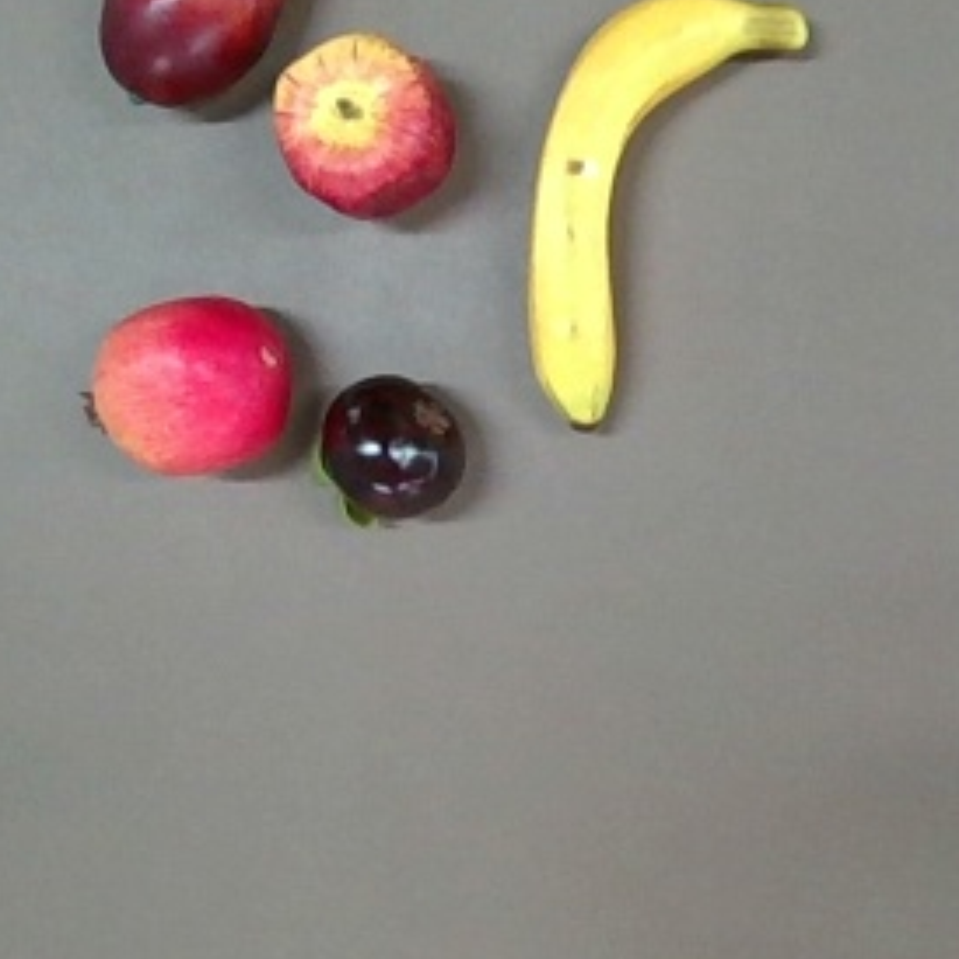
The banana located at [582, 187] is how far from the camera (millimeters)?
The depth of the banana located at [582, 187] is 549 mm.
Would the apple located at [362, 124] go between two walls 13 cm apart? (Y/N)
Y
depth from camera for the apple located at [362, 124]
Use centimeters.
The apple located at [362, 124] appears at a camera distance of 52.9 cm.
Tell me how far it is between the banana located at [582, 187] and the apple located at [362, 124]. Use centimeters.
Going straight from the banana located at [582, 187] to the apple located at [362, 124] covers 8.9 cm.
